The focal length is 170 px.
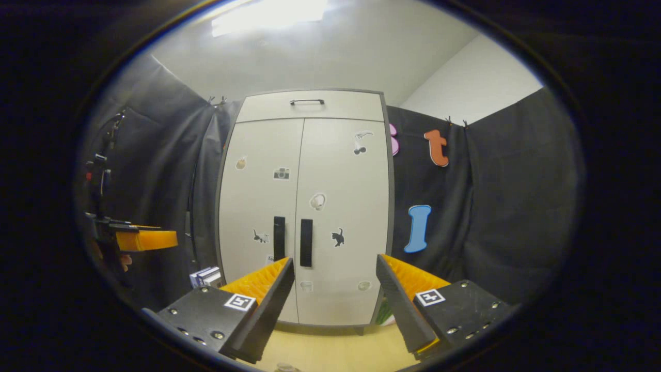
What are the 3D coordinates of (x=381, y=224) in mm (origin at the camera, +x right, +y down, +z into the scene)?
(142, 111, 442)

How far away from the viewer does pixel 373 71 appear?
62.61 inches

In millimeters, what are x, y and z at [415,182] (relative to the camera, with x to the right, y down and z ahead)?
(486, -46, 857)

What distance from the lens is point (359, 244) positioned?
0.43 meters

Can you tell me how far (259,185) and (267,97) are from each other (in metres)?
0.38

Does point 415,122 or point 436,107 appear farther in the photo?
point 436,107

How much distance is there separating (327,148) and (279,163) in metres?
0.15

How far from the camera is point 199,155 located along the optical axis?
71.2 centimetres

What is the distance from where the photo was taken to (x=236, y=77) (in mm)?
1479

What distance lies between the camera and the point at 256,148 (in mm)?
465

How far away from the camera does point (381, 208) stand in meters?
0.45

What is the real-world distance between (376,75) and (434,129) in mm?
1471

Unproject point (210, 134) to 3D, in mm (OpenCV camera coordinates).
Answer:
(-726, -377, 750)

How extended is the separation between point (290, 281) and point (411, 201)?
869mm

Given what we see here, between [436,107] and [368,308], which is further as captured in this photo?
[436,107]

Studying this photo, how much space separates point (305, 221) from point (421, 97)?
2.35m

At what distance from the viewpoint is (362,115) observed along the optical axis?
1.626ft

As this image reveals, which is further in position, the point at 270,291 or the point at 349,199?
the point at 349,199

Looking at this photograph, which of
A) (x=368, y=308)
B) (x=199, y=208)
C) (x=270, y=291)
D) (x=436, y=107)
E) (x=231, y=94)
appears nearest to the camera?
(x=270, y=291)

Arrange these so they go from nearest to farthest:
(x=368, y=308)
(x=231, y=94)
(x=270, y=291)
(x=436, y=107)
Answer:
(x=270, y=291)
(x=368, y=308)
(x=436, y=107)
(x=231, y=94)

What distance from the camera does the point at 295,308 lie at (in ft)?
1.31

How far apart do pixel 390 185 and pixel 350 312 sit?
0.49 meters

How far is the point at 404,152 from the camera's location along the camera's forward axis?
0.87 meters
